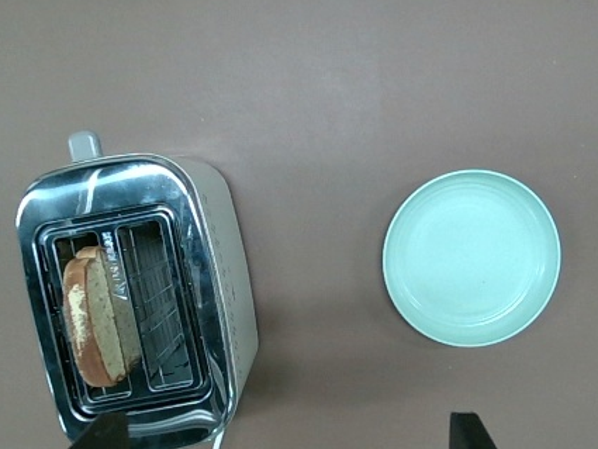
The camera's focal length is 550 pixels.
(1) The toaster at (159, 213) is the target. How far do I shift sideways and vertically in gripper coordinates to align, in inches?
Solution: It's 4.8 in to the left and 1.7 in up in the gripper's frame.
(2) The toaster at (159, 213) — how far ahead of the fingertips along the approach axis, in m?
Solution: 0.275 m or so.
